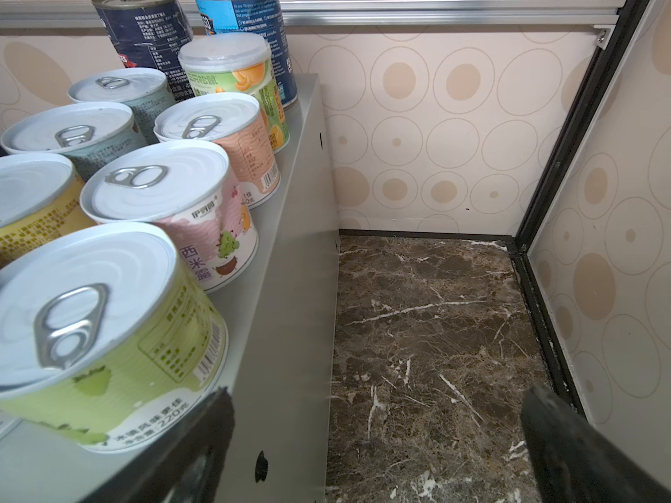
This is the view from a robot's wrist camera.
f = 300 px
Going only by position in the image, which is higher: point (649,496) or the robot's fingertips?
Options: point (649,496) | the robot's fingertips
the robot's fingertips
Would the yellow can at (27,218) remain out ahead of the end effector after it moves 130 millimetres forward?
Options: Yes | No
No
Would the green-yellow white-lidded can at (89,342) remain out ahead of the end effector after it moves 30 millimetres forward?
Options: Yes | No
No
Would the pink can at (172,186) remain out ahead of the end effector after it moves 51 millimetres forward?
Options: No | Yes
Yes
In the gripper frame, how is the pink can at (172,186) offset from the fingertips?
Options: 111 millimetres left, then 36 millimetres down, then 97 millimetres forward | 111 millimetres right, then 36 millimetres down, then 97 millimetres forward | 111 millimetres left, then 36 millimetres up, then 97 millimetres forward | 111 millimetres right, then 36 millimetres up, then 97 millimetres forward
111 millimetres left, then 36 millimetres up, then 97 millimetres forward
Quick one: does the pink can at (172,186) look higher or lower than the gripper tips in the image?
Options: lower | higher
higher
